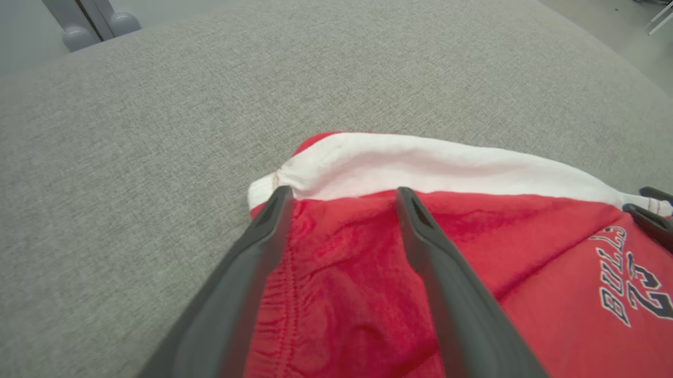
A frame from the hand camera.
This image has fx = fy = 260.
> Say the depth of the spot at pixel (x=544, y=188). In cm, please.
15.7
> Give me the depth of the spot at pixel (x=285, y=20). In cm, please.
21.7
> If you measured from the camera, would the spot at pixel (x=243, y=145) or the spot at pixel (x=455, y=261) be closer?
spot at pixel (x=455, y=261)
